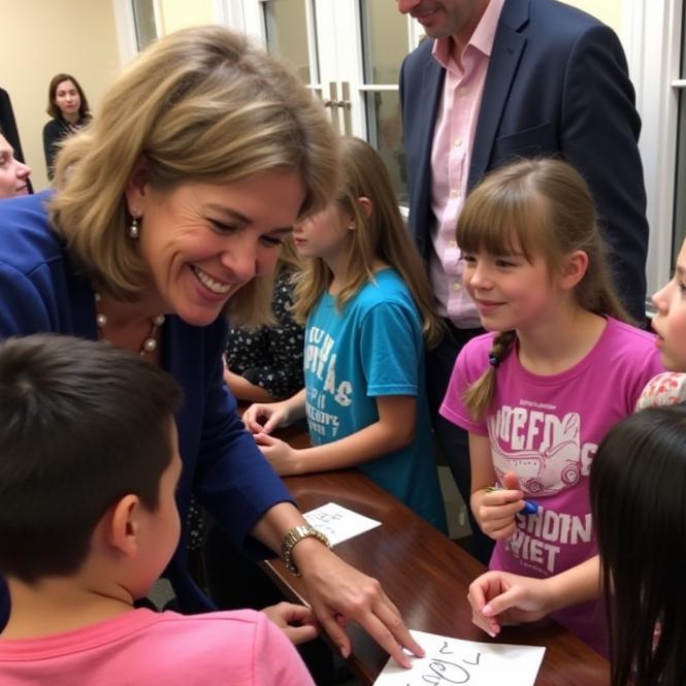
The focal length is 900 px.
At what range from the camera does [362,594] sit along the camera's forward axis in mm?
1225

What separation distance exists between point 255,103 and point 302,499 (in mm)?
981

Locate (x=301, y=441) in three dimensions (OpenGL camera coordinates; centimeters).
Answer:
(-10, -24, -219)

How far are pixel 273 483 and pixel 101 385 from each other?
72 cm

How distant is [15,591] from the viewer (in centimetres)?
74

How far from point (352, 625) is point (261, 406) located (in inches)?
41.1

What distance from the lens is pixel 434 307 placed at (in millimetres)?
2114

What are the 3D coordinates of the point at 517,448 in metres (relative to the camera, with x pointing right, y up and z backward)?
(0.30, -0.18, -1.51)

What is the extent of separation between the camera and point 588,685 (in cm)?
112

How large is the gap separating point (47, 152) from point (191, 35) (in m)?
5.85

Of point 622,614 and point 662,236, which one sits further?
point 662,236

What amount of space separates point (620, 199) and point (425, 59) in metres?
0.69

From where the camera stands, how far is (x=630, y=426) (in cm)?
84

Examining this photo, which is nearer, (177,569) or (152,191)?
(152,191)

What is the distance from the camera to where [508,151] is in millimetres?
1961

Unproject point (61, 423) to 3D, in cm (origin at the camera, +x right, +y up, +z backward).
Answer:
(-22, -6, -72)

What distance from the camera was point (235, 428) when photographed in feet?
4.83

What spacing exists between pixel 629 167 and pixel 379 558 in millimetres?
951

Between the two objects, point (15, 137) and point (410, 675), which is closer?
point (410, 675)

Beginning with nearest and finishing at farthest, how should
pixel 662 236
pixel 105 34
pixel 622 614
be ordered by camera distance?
pixel 622 614
pixel 662 236
pixel 105 34

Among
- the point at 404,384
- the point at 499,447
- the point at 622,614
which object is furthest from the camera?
the point at 404,384

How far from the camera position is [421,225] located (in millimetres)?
2222

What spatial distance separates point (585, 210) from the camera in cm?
152
